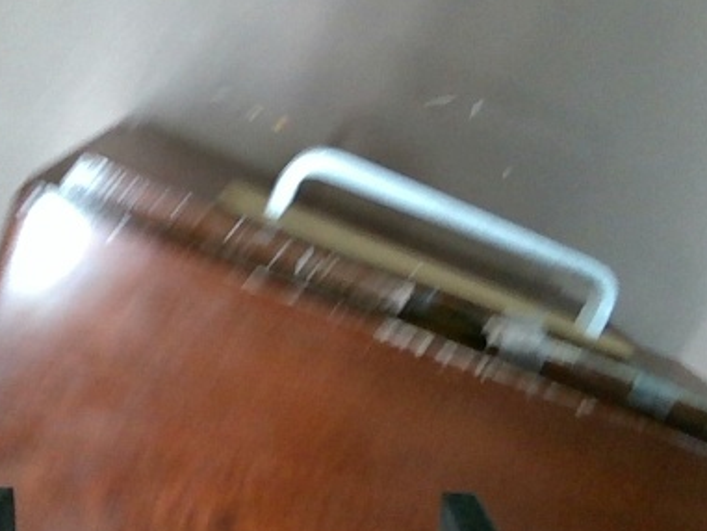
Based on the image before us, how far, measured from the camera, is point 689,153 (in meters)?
0.493

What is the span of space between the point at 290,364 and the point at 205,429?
0.139 ft

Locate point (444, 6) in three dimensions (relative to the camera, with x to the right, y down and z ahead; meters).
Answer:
(0.055, -0.158, 0.441)

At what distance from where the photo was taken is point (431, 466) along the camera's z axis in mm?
294

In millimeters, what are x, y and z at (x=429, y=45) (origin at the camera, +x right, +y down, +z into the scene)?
(46, -136, 446)

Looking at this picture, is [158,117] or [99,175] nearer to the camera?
[99,175]

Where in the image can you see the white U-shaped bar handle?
[451,216]

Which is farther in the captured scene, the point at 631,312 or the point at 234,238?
the point at 631,312

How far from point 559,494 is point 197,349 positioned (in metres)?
0.160

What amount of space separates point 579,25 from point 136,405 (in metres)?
0.355

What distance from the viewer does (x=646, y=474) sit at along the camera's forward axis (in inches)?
12.19

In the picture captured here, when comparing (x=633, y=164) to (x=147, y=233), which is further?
(x=633, y=164)

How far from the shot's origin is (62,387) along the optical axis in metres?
0.262

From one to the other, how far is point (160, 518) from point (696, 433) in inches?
8.80

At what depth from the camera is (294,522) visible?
29.3cm

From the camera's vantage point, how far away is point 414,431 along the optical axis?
0.945ft

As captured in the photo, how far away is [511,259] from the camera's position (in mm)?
497

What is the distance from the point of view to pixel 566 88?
0.467 m
